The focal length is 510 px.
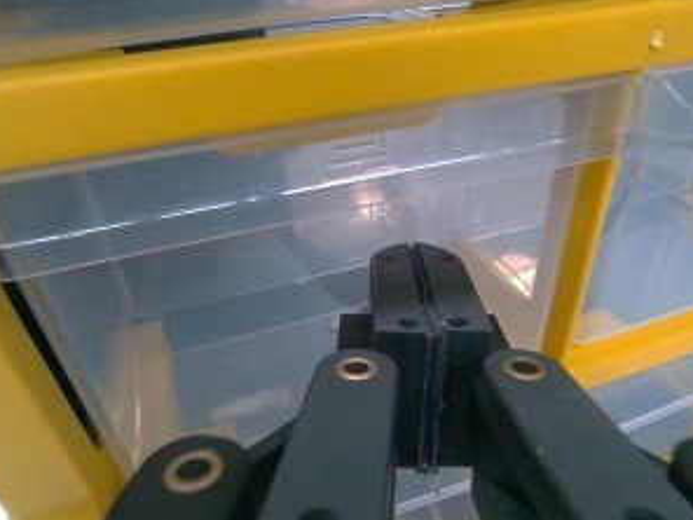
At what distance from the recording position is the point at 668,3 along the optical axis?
8.8 cm

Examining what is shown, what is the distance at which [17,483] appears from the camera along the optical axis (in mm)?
97

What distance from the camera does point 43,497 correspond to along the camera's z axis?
3.96 inches

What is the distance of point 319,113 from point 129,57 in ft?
0.091

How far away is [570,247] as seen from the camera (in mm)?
122

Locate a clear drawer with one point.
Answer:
[214,247]

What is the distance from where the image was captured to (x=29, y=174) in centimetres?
7.1

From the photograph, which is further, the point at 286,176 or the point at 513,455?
the point at 286,176

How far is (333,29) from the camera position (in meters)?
0.078

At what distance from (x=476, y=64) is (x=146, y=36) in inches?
2.00

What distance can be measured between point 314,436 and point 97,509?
0.241ft

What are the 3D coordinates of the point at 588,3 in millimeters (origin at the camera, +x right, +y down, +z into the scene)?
(43, -45, 87)

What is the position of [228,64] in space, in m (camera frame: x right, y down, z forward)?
(-0.016, -0.027, 0.071)

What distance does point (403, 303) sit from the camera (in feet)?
0.295

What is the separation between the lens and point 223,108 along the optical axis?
7.4 centimetres
